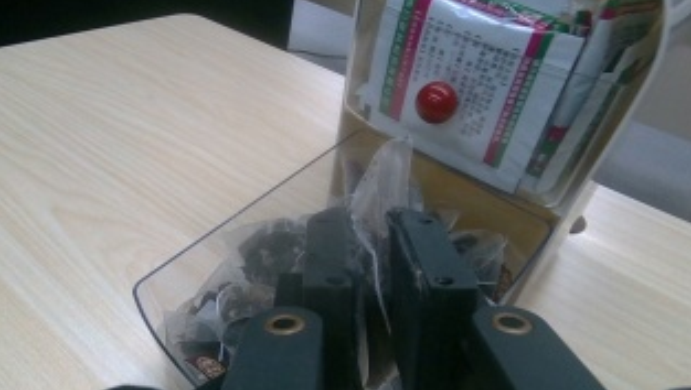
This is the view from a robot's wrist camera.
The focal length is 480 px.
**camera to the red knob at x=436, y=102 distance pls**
Roughly 20.0 cm

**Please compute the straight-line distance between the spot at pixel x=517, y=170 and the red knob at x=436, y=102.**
Roughly 4.6 cm

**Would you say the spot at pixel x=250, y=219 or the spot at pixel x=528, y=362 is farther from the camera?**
The spot at pixel x=250, y=219

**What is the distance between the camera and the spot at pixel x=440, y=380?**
Roughly 7.8 cm

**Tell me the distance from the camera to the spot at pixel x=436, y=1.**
Roughly 19.7 cm

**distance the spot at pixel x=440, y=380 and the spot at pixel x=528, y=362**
Roughly 2.0 cm

